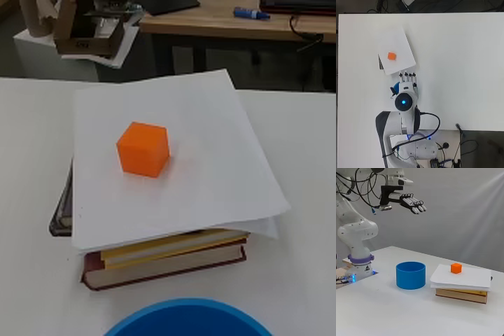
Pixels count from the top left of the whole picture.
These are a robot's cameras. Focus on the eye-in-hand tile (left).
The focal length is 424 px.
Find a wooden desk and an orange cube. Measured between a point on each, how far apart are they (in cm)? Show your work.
Wooden desk: pixel (283, 24), depth ≈ 121.1 cm
Orange cube: pixel (143, 148), depth ≈ 43.5 cm
Gap across the image ≈ 47.1 cm
Depth gap = 121.1 - 43.5 = 77.6 cm
Distance = sqrt(gap across the image^2 + depth gap^2) = sqrt(47.1^2 + 77.6^2) = 90.8 cm
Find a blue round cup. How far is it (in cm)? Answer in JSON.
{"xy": [187, 318], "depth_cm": 36.1}
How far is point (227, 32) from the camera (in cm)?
121.9
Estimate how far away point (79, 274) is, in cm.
50.4
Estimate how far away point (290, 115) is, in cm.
74.1
